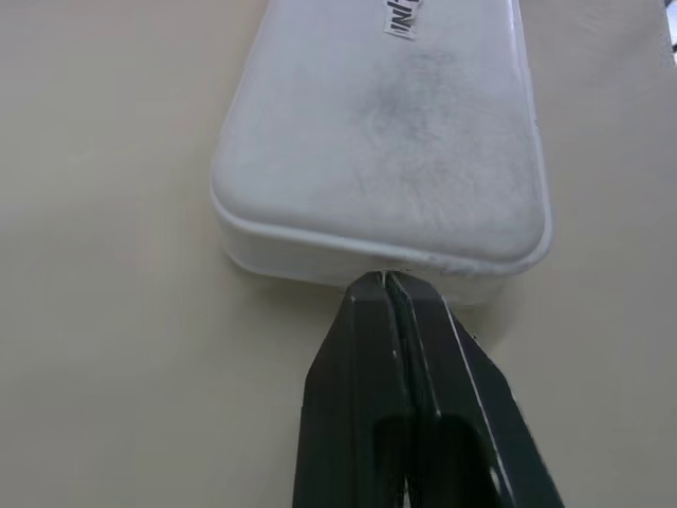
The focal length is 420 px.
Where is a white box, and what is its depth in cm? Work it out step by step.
Position in the image: (377, 150)
Opposite edges: (217, 152), (541, 152)
Size in pixels = 541 - 217 = 324 px
Real size ≈ 8.3 cm
Depth = focal length * real size / size in pixels = 420 * 8.3 / 324 = 10.8 cm
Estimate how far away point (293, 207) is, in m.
0.093
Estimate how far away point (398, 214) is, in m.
0.095
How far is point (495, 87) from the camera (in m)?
0.116
